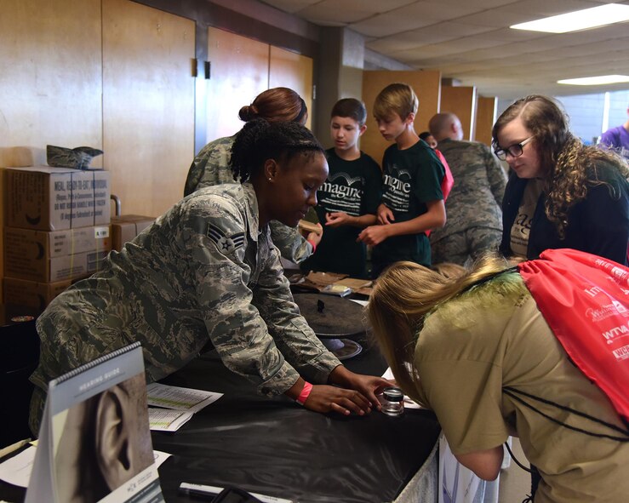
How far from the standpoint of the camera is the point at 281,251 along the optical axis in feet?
6.34

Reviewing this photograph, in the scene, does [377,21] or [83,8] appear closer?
[83,8]

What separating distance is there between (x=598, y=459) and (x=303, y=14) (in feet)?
14.0

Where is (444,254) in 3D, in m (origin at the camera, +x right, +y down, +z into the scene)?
(0.77, 0.02, 3.43)

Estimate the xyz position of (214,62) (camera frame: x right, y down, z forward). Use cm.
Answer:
(-63, -120, 370)

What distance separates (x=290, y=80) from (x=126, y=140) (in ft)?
6.28

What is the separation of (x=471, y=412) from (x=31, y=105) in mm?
2324

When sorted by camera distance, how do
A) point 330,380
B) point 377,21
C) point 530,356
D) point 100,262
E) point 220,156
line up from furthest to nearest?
point 377,21 > point 100,262 > point 220,156 > point 330,380 > point 530,356

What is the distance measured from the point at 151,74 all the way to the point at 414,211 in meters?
1.68

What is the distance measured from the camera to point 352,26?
195 inches

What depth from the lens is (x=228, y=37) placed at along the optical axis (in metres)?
3.80

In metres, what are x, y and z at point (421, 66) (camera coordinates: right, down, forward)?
(1.35, -2.33, 7.31)

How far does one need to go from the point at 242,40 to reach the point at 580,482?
3.64 m

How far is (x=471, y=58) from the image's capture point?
638 cm

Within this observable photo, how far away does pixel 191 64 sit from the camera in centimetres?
349

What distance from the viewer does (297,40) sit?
15.4 feet

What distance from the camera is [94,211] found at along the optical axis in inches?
101

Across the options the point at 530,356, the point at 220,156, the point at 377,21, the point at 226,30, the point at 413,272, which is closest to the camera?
the point at 530,356

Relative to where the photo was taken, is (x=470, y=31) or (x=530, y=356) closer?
(x=530, y=356)

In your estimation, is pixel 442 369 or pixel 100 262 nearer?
pixel 442 369

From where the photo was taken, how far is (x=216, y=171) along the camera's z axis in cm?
210

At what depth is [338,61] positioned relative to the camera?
4.99 m

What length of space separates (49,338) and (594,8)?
4136mm
